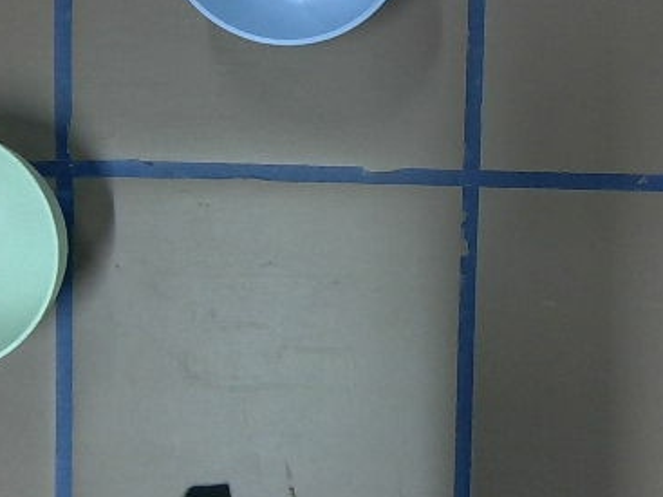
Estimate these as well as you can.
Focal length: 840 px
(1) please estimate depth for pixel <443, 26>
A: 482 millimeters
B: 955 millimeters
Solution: A
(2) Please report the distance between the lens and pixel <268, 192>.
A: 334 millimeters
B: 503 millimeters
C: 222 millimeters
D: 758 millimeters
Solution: B
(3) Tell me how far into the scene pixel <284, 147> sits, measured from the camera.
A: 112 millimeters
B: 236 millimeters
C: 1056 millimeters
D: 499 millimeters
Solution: D
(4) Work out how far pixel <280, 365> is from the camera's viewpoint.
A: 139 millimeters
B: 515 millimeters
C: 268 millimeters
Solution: B
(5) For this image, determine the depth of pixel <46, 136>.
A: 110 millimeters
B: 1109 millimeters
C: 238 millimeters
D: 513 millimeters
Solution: D
